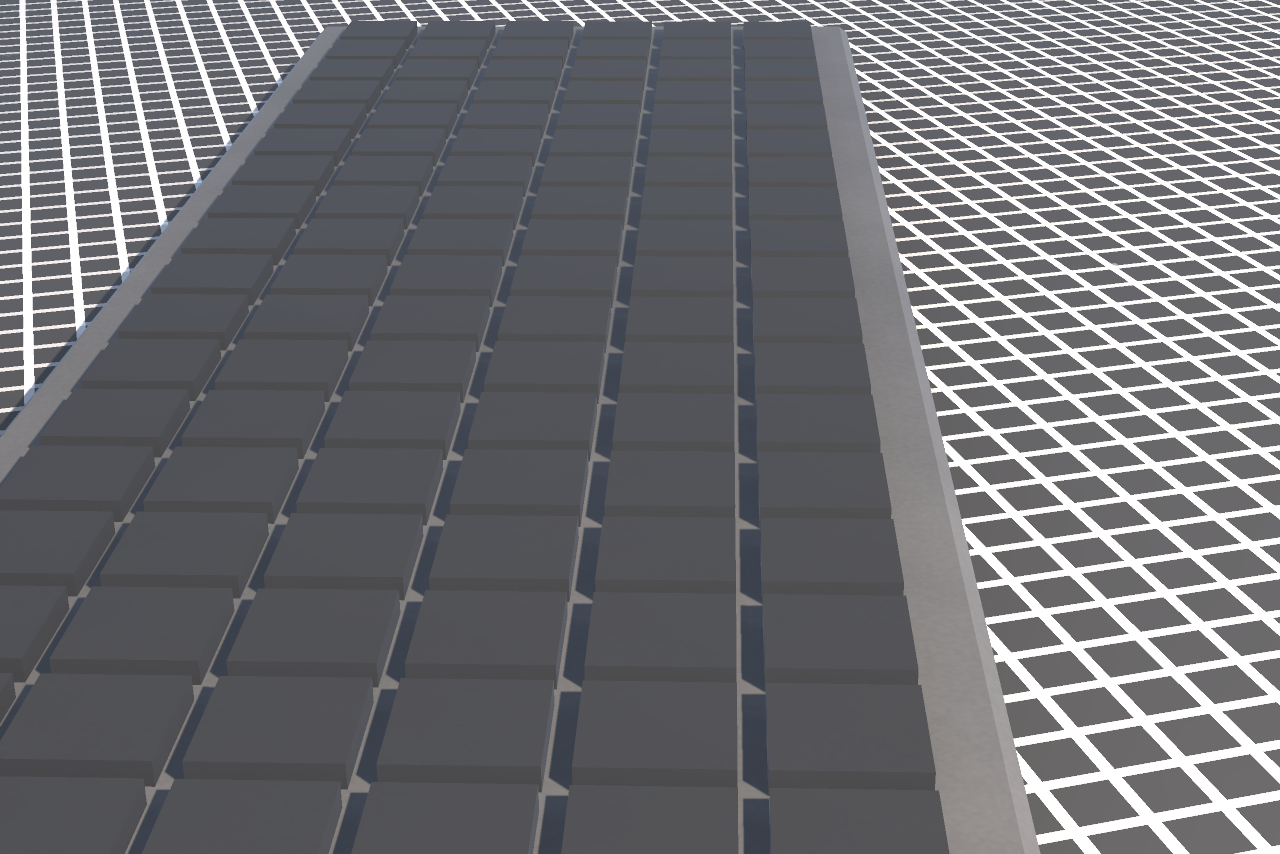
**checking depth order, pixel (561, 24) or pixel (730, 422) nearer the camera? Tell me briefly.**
pixel (730, 422)

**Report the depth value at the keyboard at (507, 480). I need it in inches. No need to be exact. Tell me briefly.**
Looks like 10 inches.

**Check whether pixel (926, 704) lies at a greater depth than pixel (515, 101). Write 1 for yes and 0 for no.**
0

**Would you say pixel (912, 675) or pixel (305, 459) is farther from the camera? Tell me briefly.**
Probably pixel (305, 459).

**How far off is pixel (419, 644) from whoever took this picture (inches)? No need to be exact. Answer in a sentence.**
It's about 9 inches away.

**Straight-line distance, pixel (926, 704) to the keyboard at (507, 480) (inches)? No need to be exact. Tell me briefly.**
3 inches or so.

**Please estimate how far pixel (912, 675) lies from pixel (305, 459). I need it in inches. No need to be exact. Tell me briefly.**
Approximately 4 inches.

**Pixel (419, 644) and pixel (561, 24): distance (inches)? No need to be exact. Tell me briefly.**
Approximately 12 inches.

